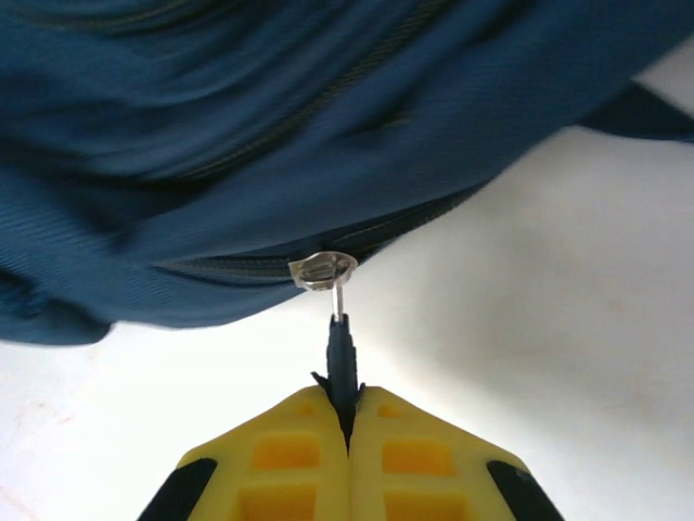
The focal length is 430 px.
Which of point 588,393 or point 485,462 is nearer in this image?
point 485,462

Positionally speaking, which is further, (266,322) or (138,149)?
(266,322)

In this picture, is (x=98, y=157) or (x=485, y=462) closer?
(x=485, y=462)

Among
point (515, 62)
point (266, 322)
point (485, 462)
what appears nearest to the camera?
point (485, 462)

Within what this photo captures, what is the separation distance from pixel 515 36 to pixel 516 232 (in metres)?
0.055

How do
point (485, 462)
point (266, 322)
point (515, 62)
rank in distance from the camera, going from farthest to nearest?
point (266, 322) → point (515, 62) → point (485, 462)

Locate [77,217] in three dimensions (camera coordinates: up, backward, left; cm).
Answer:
(1.1, -11.2, 7.1)

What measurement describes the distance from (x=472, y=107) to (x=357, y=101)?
0.029m

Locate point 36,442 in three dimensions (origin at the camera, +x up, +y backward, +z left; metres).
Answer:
(-0.082, -0.192, 0.140)

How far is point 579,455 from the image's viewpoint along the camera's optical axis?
0.406ft

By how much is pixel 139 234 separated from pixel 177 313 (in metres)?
0.031

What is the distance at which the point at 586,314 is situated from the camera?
123 mm

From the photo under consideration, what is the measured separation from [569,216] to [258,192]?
0.295 ft

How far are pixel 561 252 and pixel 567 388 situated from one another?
40mm

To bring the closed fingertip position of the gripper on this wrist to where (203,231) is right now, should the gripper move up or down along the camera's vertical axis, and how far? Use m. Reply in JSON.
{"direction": "up", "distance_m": 0.041}

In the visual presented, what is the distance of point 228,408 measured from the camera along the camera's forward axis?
0.161 m

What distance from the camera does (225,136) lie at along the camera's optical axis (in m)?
0.112

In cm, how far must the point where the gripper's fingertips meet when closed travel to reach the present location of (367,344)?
5.1

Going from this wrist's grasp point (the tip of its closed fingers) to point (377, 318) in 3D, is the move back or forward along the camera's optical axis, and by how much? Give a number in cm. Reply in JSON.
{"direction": "forward", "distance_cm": 4.9}

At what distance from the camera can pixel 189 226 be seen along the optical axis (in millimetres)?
110

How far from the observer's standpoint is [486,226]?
0.132 m

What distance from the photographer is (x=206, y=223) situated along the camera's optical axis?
0.359 ft

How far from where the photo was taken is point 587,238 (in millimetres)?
123

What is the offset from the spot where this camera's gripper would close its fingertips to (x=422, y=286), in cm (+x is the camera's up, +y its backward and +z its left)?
(2.5, -4.5, -2.4)

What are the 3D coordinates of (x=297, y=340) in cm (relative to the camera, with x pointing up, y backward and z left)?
(-2.8, -15.2, 1.7)

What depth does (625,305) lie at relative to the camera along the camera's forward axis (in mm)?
120

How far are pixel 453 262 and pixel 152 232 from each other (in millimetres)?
89
